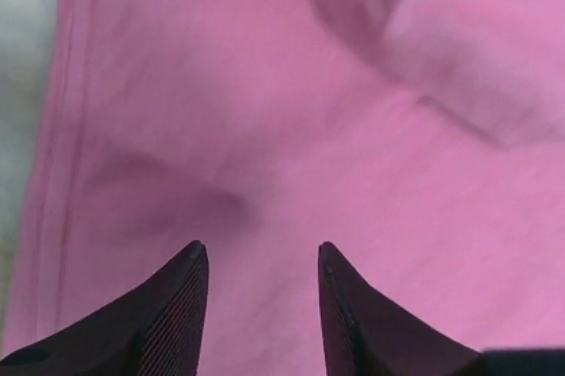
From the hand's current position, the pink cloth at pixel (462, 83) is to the right.
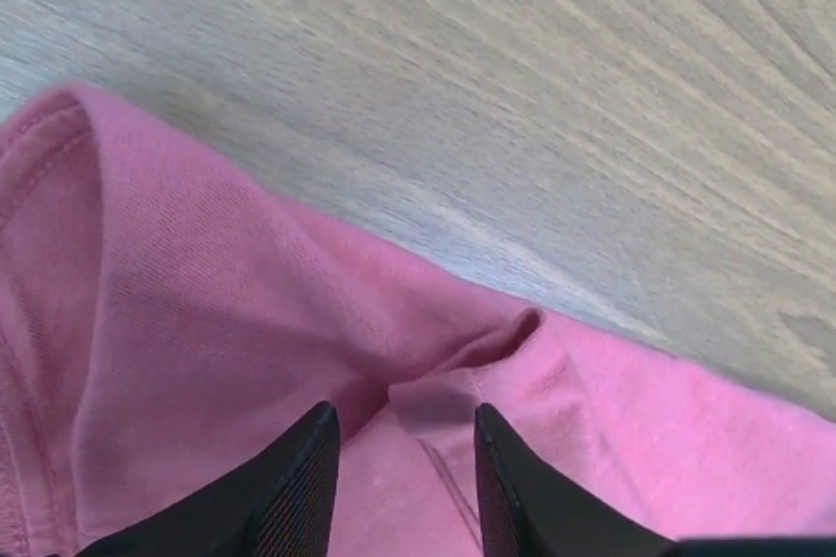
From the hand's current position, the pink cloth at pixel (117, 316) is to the left.
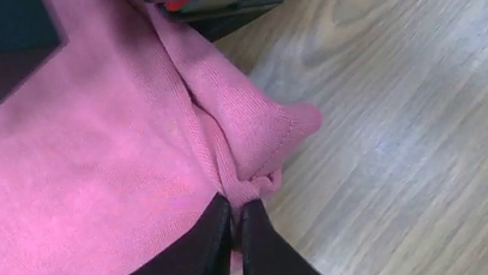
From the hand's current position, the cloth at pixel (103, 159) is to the left.
